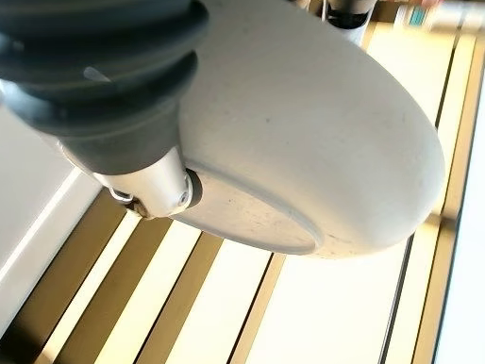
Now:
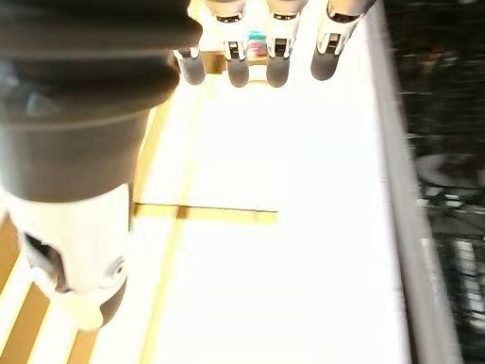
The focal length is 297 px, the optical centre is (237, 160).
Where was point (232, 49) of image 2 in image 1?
moved
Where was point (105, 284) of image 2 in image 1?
on the gripper
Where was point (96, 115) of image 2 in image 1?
on the gripper
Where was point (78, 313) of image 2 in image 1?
moved
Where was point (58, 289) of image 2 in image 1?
on the gripper
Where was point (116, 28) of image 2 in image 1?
on the gripper
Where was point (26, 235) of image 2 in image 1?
on the gripper
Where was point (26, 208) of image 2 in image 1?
on the gripper
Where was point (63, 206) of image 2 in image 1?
on the gripper
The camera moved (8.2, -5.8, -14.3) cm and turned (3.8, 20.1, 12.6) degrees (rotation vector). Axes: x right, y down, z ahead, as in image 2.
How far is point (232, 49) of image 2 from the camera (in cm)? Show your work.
Match in image 1: it moved, so can't triangulate
Depth by eye ~ 15.0 cm
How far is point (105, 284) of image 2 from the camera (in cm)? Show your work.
Match in image 1: it moves with the camera, so can't triangulate
Depth by eye ~ 9.2 cm
